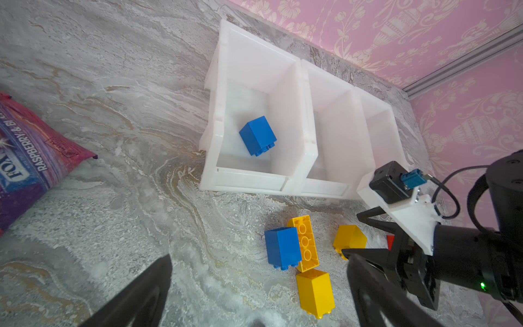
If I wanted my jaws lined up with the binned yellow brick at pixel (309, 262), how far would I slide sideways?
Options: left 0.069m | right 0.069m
right 0.069m
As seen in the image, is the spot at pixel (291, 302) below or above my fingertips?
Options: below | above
below
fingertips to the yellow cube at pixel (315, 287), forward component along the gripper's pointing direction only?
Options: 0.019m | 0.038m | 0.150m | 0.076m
0.076m
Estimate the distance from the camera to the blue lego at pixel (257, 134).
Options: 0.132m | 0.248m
0.248m
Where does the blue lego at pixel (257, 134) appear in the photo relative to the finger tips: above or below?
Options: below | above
above
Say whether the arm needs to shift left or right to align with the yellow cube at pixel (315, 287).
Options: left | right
right
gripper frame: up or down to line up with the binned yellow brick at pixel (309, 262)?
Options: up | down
down
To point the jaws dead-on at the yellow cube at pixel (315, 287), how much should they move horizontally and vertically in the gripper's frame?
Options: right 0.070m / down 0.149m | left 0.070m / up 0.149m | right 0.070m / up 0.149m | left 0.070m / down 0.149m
right 0.070m / down 0.149m
